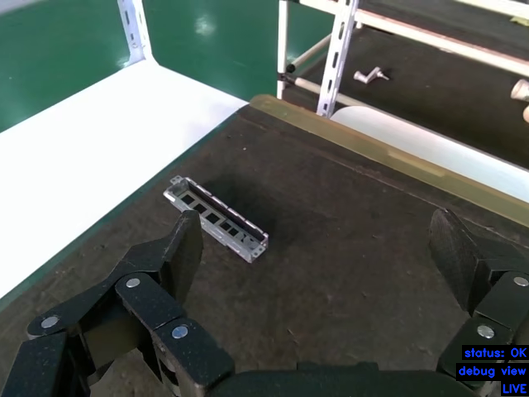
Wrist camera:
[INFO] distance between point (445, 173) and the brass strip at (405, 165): 5cm
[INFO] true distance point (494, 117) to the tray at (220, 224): 127cm
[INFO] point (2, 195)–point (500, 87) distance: 161cm
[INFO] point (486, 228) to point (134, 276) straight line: 41cm
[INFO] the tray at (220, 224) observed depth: 39cm
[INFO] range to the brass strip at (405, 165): 46cm
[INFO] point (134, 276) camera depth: 11cm
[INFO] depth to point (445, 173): 45cm
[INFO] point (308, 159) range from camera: 46cm
